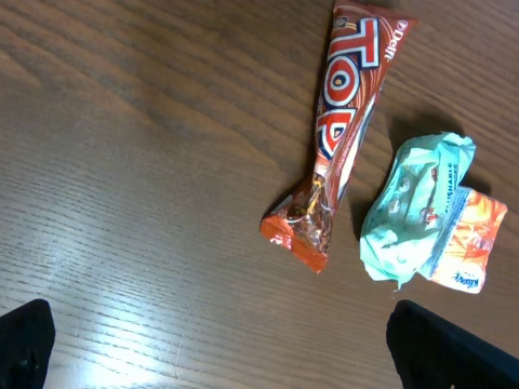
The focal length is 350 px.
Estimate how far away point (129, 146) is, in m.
0.231
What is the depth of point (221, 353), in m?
0.275
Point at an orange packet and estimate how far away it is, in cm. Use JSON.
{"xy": [370, 28], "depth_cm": 21.5}
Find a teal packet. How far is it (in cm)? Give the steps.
Pixel: (406, 219)
Edges: (378, 280), (448, 133)
Span in pixels = sqrt((448 - 378)**2 + (280 - 133)**2) = 163 px
Real span ~ 11.4 cm
Distance from the camera = focal length * real span / span in pixels = 350 * 11.4 / 163 = 24.5 cm
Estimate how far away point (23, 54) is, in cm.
20.9
